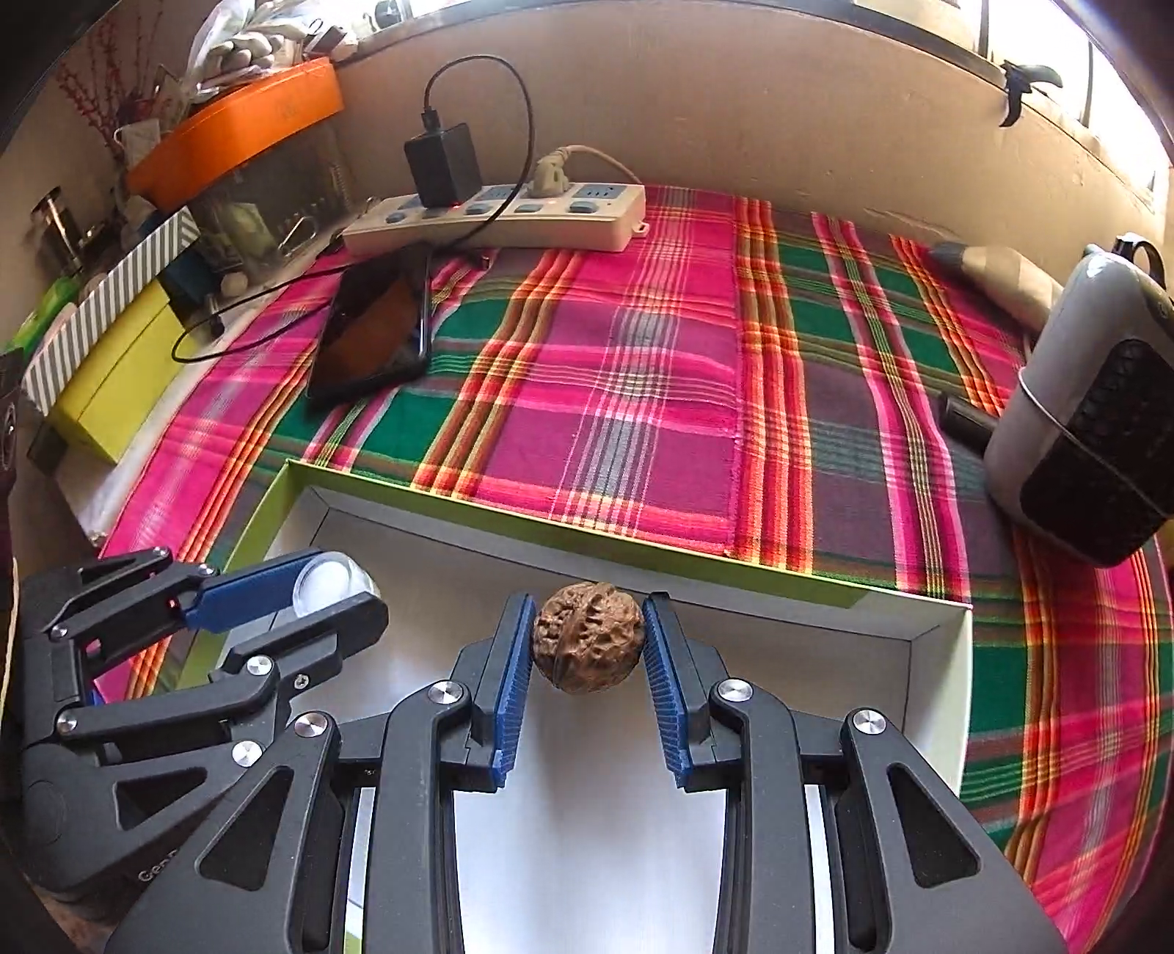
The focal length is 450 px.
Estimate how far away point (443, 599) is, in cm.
14.9
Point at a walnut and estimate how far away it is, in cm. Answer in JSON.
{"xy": [588, 630], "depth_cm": 10.7}
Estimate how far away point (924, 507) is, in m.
0.150
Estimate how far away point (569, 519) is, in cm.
16.3
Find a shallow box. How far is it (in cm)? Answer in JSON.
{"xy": [588, 853], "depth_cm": 10.2}
